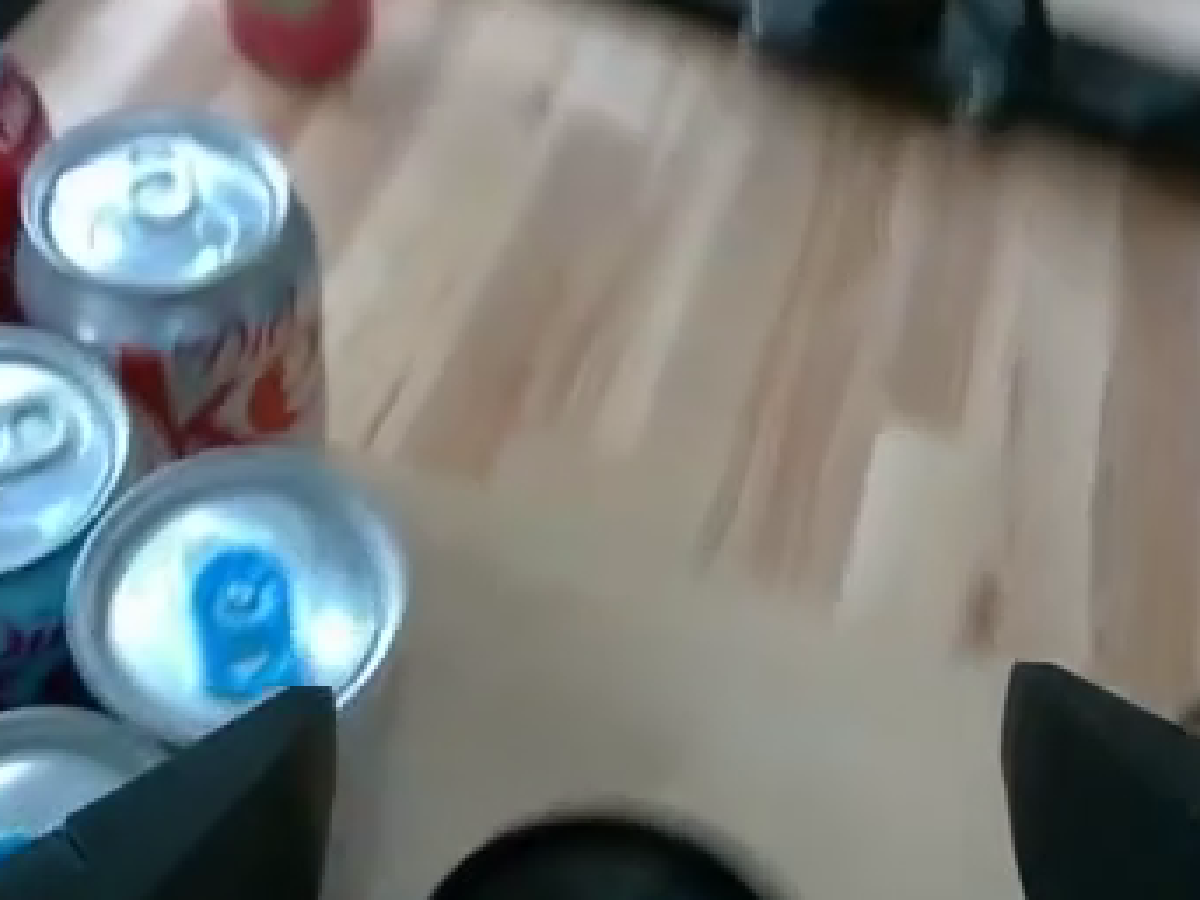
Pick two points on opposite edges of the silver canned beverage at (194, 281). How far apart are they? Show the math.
True size ≈ 6.2 cm
Edge pixels: (19, 288), (319, 277)
Apparent size = √((319 - 19)² + (288 - 277)²) = 300 px
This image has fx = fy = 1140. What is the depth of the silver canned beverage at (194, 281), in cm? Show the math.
Distance from the camera = focal length × true size / apparent size = 1140 × 6.2 / 300 = 23.6 cm
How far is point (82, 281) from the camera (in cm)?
22.4
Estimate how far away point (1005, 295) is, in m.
0.492
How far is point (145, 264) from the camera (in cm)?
22.8
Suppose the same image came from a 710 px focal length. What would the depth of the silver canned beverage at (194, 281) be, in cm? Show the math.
Distance from the camera = focal length × true size / apparent size = 710 × 6.2 / 300 = 14.7 cm
